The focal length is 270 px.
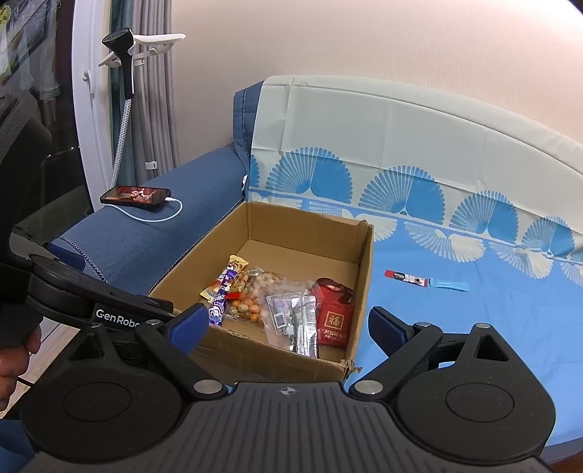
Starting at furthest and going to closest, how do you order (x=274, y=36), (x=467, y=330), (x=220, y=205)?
(x=274, y=36) → (x=220, y=205) → (x=467, y=330)

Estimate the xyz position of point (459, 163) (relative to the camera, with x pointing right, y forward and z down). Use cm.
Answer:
(51.9, 68.9, -24.6)

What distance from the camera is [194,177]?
681mm

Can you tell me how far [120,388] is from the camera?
4.9 cm

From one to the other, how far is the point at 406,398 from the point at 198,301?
46.5cm

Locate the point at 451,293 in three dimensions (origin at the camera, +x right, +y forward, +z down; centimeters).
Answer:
(37.2, 53.9, 11.5)

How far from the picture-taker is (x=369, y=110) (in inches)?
28.23

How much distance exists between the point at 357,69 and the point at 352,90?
0.554 feet

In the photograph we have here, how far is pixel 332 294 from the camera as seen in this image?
497 mm

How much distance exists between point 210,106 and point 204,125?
0.10 meters

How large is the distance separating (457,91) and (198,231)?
947mm

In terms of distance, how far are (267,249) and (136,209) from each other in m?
0.31

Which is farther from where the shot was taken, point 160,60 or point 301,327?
point 160,60

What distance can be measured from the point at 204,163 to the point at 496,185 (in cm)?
91.5

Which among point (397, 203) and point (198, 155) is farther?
point (198, 155)

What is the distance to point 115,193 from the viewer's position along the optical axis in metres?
0.52

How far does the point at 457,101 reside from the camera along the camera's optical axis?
628 mm

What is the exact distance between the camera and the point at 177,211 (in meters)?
0.54

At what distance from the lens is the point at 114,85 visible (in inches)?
30.00

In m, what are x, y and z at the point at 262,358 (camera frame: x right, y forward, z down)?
(-0.032, 0.305, 0.137)

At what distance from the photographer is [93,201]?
1.04m

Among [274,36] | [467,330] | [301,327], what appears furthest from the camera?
[274,36]

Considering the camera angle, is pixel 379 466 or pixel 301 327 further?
pixel 301 327
